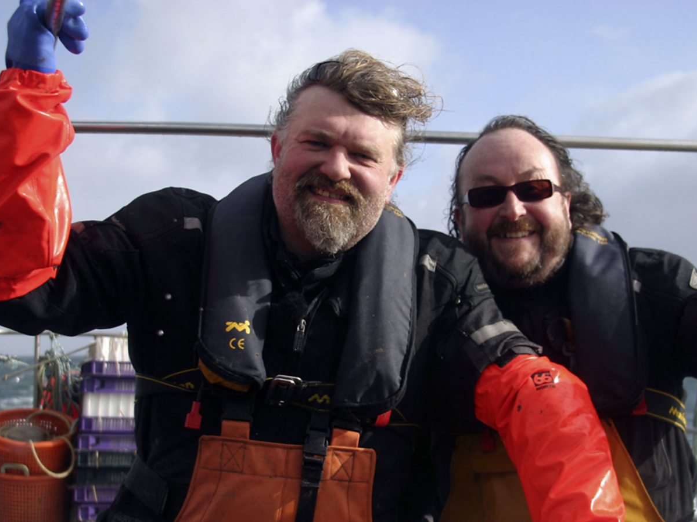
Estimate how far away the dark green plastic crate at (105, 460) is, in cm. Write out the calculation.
Opposite edges: (76, 459), (133, 460)
Real span ~ 24.6 cm
Apparent span = sqrt((133 - 76)**2 + (460 - 459)**2) = 57 px
Focal length ~ 710 px
Distance from the camera = focal length * real span / apparent span = 710 * 24.6 / 57 = 306.4 cm
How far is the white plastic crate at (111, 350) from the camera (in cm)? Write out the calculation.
Opposite edges: (88, 348), (128, 349)
Real span ~ 19.1 cm
Apparent span = sqrt((128 - 88)**2 + (349 - 348)**2) = 40 px
Distance from the camera = focal length * real span / apparent span = 710 * 19.1 / 40 = 339.0 cm
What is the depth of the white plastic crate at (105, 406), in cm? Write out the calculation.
Opposite edges: (82, 404), (134, 405)
Real span ~ 23.7 cm
Apparent span = sqrt((134 - 82)**2 + (405 - 404)**2) = 52 px
Distance from the camera = focal length * real span / apparent span = 710 * 23.7 / 52 = 323.6 cm
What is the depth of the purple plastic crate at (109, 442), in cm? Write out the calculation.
Opposite edges: (76, 442), (135, 444)
Real span ~ 25.4 cm
Apparent span = sqrt((135 - 76)**2 + (444 - 442)**2) = 59 px
Distance from the camera = focal length * real span / apparent span = 710 * 25.4 / 59 = 305.7 cm
